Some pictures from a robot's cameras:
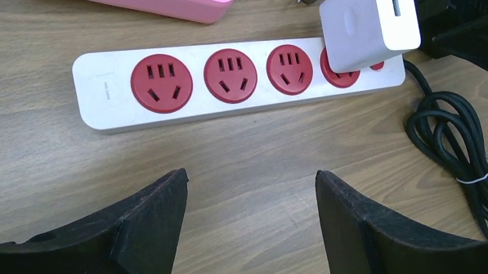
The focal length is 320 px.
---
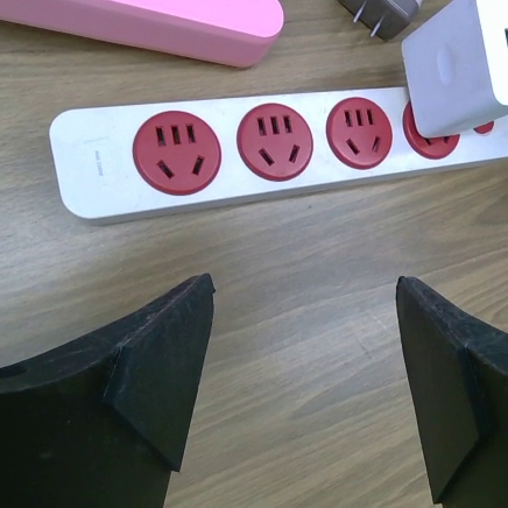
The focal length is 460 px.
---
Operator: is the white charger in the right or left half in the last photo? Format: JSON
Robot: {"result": "right"}
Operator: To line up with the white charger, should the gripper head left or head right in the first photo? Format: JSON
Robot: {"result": "right"}
